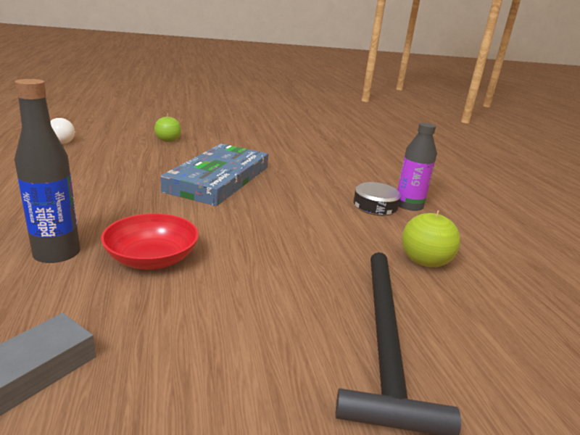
<question>distance from camera to the hammer @ (392, 376)? [cm] Return JSON.</question>
<answer>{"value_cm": 44.6}</answer>
<question>How far is it from pixel (53, 105) over to the bowl @ (149, 240)? [cm] Return JSON.</question>
<answer>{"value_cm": 85.3}</answer>
<question>Compute the depth of the bottle @ (417, 169) in camera coordinates. [cm] Return JSON.</question>
<answer>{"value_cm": 83.2}</answer>
<question>Estimate the camera's range to the can @ (376, 199). [cm] Return JSON.</question>
<answer>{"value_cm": 81.9}</answer>
<question>Which is the far one, pixel (264, 68) or the bowl @ (149, 240)? Return JSON.</question>
<answer>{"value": "pixel (264, 68)"}</answer>
<question>How far does pixel (387, 380) lie from the point of view of this shot? [cm] Return JSON.</question>
<answer>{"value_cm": 44.5}</answer>
<question>Along the viewing direction, how far away is pixel (454, 213)? [cm] Return JSON.</question>
<answer>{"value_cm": 87.5}</answer>
